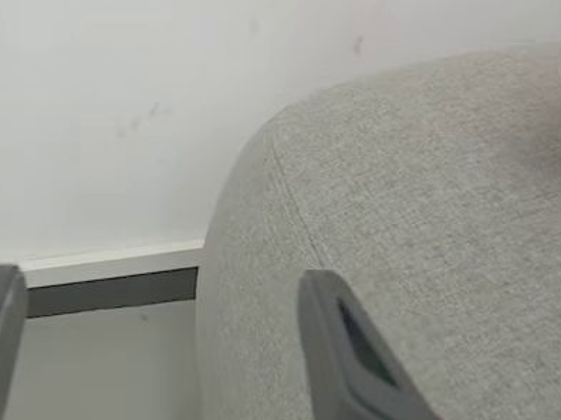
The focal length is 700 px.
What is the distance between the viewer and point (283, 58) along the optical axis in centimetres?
59.3

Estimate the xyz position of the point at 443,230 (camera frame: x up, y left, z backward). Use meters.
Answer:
(-0.007, -0.054, -0.249)

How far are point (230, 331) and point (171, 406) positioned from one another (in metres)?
0.332

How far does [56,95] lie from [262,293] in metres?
0.356

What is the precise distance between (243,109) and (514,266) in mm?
410

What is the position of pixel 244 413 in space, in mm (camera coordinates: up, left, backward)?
(-80, 14, -271)

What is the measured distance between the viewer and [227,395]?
29.8 centimetres

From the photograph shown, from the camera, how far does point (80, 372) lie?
630mm

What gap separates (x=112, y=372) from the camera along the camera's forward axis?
632mm

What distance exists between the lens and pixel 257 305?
11.18 inches

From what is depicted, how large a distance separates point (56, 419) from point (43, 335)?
0.107 m

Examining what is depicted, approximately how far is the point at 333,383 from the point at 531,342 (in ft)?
0.434

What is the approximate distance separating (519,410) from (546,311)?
0.034m

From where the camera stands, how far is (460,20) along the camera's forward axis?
611 millimetres

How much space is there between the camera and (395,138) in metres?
0.300

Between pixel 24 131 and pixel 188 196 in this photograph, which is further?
pixel 188 196

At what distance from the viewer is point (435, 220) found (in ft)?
0.832

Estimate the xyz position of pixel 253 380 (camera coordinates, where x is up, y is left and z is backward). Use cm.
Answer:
(-6.6, 1.1, -26.9)

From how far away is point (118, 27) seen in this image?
0.546 m
